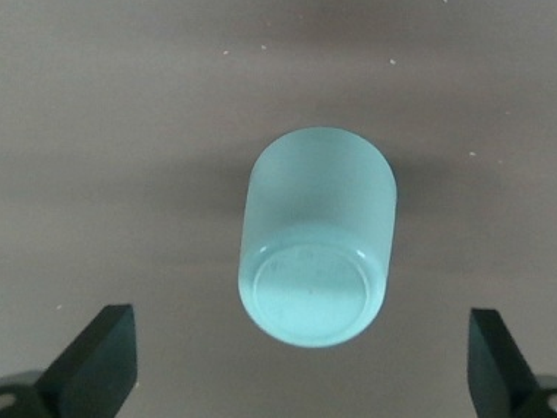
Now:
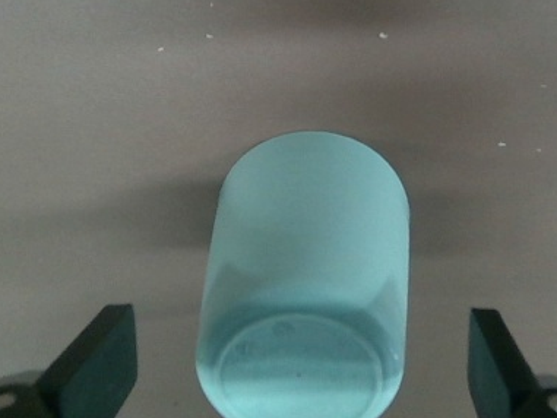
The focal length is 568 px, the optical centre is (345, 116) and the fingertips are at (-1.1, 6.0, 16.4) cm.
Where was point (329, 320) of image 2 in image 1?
[338, 251]
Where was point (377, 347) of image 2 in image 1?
[368, 275]
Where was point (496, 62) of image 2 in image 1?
[474, 90]
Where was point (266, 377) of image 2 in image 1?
[288, 291]
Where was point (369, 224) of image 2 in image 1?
[369, 197]
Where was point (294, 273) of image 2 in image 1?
[315, 219]
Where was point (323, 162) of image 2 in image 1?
[338, 150]
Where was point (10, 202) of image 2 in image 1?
[91, 158]
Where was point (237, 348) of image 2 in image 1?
[271, 266]
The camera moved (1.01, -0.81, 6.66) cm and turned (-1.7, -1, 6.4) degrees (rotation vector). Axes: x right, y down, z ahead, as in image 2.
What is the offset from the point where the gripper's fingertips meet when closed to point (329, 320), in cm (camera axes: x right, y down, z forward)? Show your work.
Same point in image 1: (338, 251)
Lens distortion: small
With the camera's turn undone = (338, 251) rotated by (1.7, 1, -6.4) degrees = (362, 233)
Parallax in y = 233 - 320 = -87 px
Pixels from centre = 233 - 116 = 117 px
Depth = (focal length * move down - pixels from centre * move ahead) / parallax = (568 * (-0.81) - 117 * 6.66) / (-87) = (-460.08 - 779.22) / (-87) = -1239.3 / (-87) = 14.2 cm
Right of the camera = (x - centre x) * depth / focal length = (329 - 345) * 14.2 / 568 = -0.4 cm
Down from the camera = (y - centre y) * depth / focal length = (320 - 116) * 14.2 / 568 = 5.1 cm
From the fingertips = (right, down, depth) - fingertips = (-0.4, 5.1, 14.2) - (-1.1, 6.0, 16.4) = (0.7, -0.9, -2.2) cm
Between the fingers? maybe
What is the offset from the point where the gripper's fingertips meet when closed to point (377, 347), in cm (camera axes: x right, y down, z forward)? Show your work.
Same point in image 1: (368, 275)
Lens distortion: small
With the camera's turn undone = (368, 275) rotated by (1.7, 1, -6.4) degrees = (394, 253)
Parallax in y = 253 - 347 = -94 px
Pixels from centre = 253 - 116 = 137 px
Depth = (focal length * move down - pixels from centre * move ahead) / parallax = (568 * (-0.81) - 137 * 6.66) / (-94) = (-460.08 - 912.42) / (-94) = -1372.5 / (-94) = 14.6 cm
Right of the camera = (x - centre x) * depth / focal length = (377 - 345) * 14.6 / 568 = 0.8 cm
Down from the camera = (y - centre y) * depth / focal length = (347 - 116) * 14.6 / 568 = 5.9 cm
From the fingertips = (right, down, depth) - fingertips = (0.8, 5.9, 14.6) - (-1.1, 6.0, 16.4) = (1.9, -0.1, -1.8) cm
Between the fingers? yes
